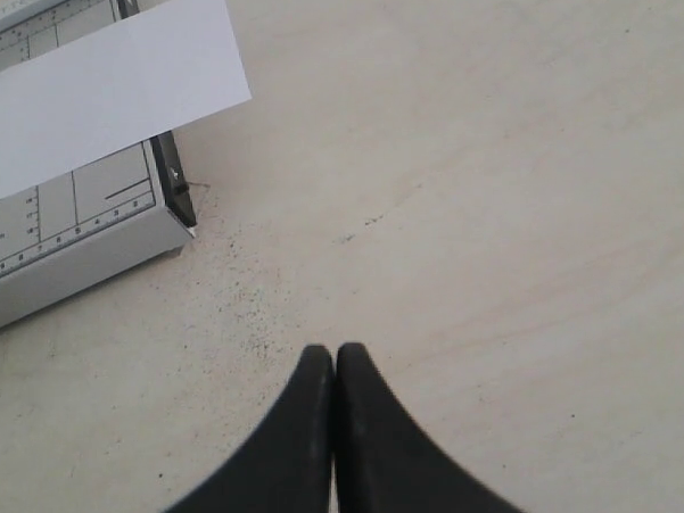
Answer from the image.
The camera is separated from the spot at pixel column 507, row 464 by 0.210 m.
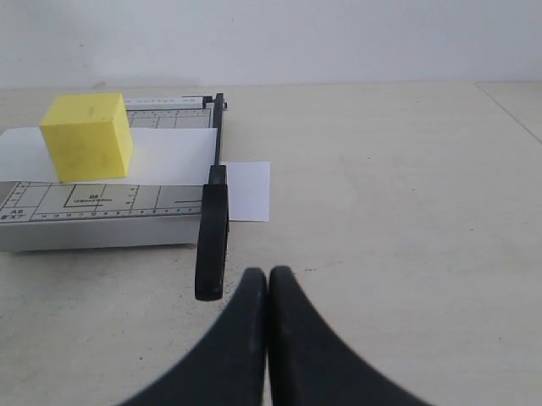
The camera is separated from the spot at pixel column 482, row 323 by 0.313 m.
